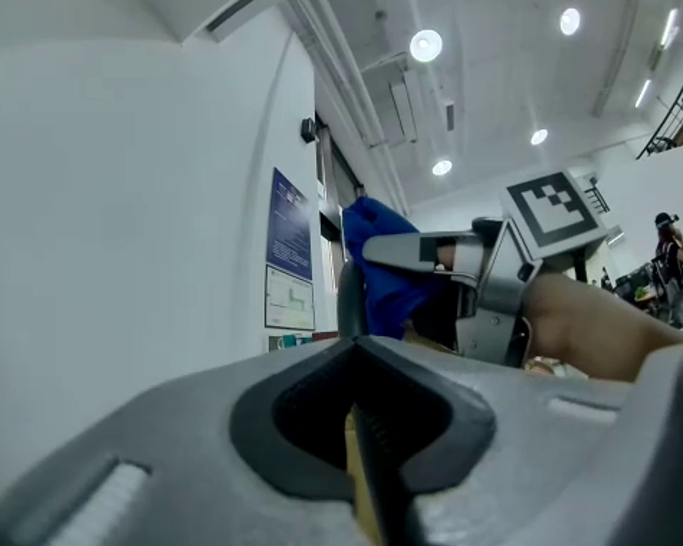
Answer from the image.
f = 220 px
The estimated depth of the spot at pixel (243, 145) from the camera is 72.2 cm.
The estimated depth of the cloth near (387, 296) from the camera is 17.6 cm.
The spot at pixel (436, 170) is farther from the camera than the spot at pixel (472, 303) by 488.4 cm.
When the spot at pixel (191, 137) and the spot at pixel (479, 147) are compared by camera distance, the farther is the spot at pixel (479, 147).
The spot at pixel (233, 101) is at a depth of 67.8 cm.
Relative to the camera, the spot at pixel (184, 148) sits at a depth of 48.2 cm.
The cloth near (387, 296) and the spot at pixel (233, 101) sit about 100.5 cm from each other.
